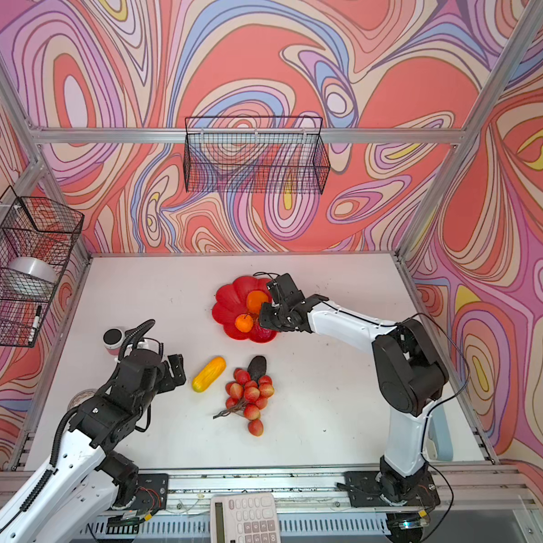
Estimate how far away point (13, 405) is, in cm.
83.0
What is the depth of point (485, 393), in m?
0.873
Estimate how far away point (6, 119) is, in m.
0.846
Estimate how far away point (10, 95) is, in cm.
82.3
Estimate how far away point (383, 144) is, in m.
0.975
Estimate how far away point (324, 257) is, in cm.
126.3
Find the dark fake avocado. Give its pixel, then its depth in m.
(256, 366), 0.909 m
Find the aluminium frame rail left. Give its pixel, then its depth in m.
(34, 178), 0.898 m
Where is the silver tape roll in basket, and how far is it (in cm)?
(27, 277), 71.2 cm
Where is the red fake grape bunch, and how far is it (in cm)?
(245, 396), 80.9 cm
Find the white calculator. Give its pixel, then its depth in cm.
(247, 514), 70.1 cm
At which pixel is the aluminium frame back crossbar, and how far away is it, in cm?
(39, 136), 90.8 cm
